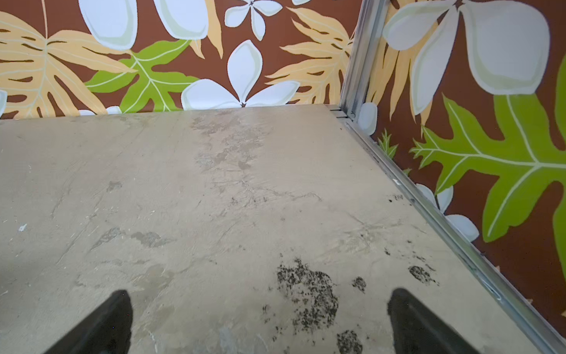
the spot at pixel <268, 37> compared to the spot at pixel <554, 285>, nearer	the spot at pixel <554, 285>
the spot at pixel <327, 114> farther than the spot at pixel <357, 320> by	25.9 cm
more distant of the spot at pixel <509, 116> / the spot at pixel <136, 101>	the spot at pixel <136, 101>
the spot at pixel <433, 63> depth (from camera)	36.9 cm
the spot at pixel <136, 101> to the spot at pixel <268, 37> straight line	26.0 cm
the spot at pixel <327, 114> / the spot at pixel <554, 285> distance	33.0 cm
estimated 3D distance, the spot at pixel <357, 320> to the spot at pixel <509, 116>	25.1 cm
